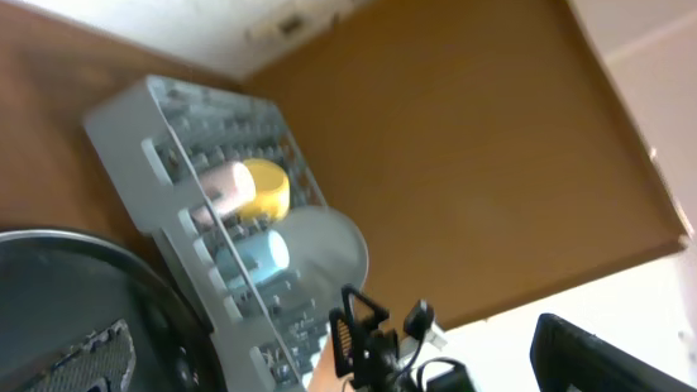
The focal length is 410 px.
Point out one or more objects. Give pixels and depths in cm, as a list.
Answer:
- rack (163, 153): 50.0 cm

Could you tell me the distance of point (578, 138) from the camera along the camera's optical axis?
38.44 inches

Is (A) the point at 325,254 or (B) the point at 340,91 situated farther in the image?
(B) the point at 340,91

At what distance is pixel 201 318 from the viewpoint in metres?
0.512

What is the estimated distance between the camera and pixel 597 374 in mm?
74

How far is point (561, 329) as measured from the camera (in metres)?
0.086

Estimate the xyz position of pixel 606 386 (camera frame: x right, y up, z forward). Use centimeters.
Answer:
(4.4, -3.3, 7.2)

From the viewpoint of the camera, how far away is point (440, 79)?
3.348 feet

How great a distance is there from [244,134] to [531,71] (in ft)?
2.271

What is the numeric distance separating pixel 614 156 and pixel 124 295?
1029mm

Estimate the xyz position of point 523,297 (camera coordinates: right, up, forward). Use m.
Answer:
(0.432, -0.252, 1.031)

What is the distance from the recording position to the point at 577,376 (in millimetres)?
80

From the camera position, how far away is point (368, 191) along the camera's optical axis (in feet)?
3.511

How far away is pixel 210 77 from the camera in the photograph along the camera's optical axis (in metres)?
0.935

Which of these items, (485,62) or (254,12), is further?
(485,62)

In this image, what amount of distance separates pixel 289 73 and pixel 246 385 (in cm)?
79.4

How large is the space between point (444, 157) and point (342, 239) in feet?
1.410

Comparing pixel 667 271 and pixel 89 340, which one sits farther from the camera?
pixel 667 271
